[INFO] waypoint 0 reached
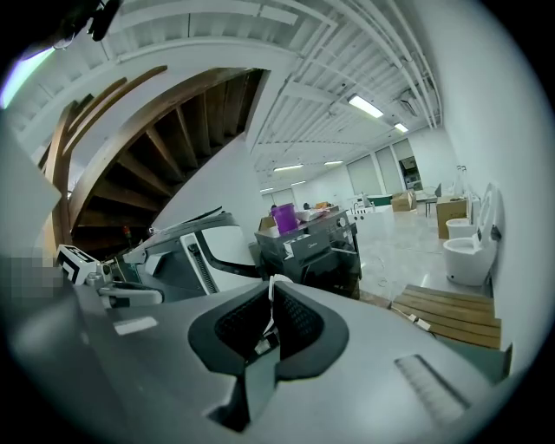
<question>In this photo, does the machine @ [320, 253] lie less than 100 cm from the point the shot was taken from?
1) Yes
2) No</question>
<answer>1) Yes</answer>
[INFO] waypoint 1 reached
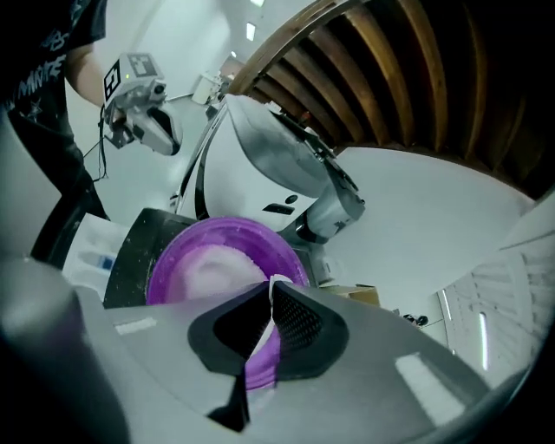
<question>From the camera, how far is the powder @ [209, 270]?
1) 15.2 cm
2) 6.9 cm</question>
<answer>1) 15.2 cm</answer>
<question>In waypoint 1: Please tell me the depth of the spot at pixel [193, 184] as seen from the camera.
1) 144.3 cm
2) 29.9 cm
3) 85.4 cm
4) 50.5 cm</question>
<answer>4) 50.5 cm</answer>
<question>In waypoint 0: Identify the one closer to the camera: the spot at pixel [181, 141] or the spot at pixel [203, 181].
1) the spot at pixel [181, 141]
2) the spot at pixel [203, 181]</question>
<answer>1) the spot at pixel [181, 141]</answer>
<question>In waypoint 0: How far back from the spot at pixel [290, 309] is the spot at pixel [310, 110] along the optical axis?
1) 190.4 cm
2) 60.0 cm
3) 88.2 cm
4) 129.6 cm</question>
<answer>1) 190.4 cm</answer>
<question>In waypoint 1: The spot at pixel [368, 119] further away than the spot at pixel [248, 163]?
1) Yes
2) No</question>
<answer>1) Yes</answer>
